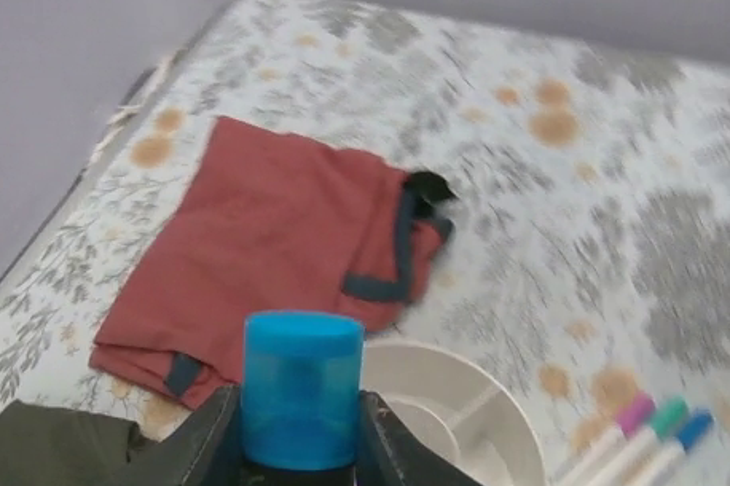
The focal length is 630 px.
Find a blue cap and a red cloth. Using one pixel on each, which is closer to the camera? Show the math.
Blue cap: at (303, 354), depth ≈ 12.6 cm
Red cloth: at (286, 214), depth ≈ 47.9 cm
Comparison: 12.6 < 47.9
Answer: blue cap
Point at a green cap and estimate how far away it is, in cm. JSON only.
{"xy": [671, 413], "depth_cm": 38.7}
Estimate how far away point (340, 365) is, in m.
0.128
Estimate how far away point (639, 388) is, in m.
0.407
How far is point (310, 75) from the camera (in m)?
0.599
